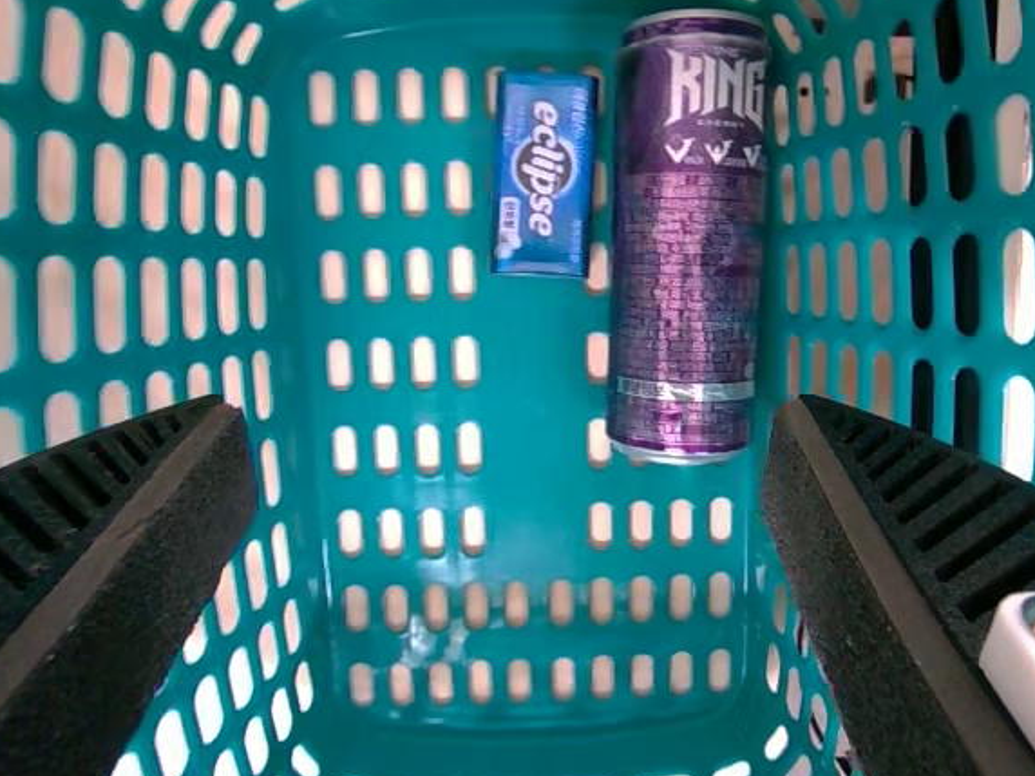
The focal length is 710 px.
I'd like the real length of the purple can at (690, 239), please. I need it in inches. ~6.2 in
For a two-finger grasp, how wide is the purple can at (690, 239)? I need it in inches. ~2.1 in
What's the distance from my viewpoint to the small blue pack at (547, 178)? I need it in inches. ~10.8 in
